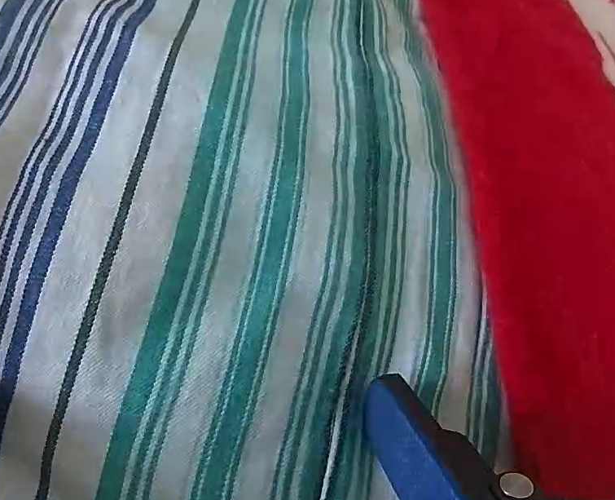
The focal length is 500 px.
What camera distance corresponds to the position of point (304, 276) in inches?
4.72

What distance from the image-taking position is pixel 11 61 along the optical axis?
12.0 centimetres

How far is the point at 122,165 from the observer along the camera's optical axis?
0.116m

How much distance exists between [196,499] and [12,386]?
0.045 m

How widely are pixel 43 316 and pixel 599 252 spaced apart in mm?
171

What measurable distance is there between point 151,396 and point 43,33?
0.112 metres

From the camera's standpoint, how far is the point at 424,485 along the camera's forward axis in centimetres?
8.7

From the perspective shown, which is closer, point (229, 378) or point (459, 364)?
point (229, 378)

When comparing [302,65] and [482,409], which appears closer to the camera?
[482,409]

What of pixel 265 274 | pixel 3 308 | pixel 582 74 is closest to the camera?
pixel 3 308

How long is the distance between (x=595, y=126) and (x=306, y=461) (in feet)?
0.605

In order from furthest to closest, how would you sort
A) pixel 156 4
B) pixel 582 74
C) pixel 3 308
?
pixel 582 74
pixel 156 4
pixel 3 308

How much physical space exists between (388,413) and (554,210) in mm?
98

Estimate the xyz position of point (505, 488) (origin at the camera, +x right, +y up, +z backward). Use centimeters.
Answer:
(3.7, -4.0, -7.7)

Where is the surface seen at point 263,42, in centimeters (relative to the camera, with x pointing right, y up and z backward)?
(-1.2, 6.7, -15.3)

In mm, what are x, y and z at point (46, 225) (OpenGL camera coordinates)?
(-59, 6, -103)

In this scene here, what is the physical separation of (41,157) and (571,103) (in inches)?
8.09

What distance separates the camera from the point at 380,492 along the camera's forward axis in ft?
0.345

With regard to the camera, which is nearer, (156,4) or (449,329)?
(449,329)

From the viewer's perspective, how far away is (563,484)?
0.117 metres

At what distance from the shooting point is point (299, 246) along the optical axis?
0.403 feet

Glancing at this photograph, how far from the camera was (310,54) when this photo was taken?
158mm

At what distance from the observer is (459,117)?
16.7 cm
